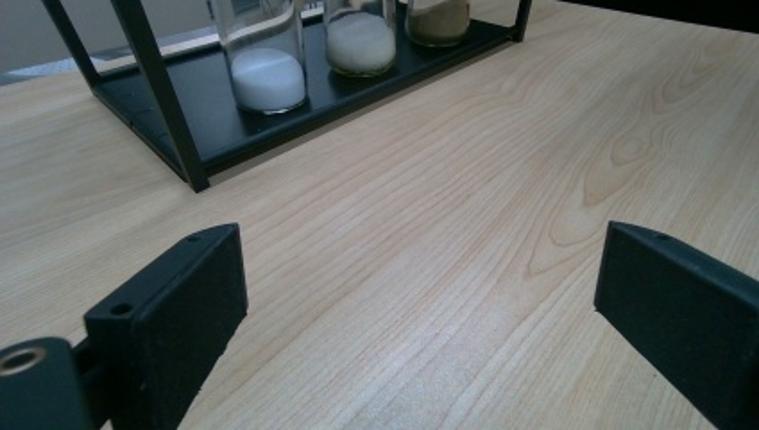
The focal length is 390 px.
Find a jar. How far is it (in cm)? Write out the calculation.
Position in the image: (260, 25)
Edge pixels: (226, 58), (303, 52)
Span in pixels = √((303 - 226)² + (58 - 52)²) = 77 px
Actual span ≈ 5.3 cm
Distance = focal length · actual span / span in pixels = 390 · 5.3 / 77 = 26.8 cm
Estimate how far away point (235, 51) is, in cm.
26.3
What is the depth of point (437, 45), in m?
0.405
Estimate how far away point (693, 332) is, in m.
0.064
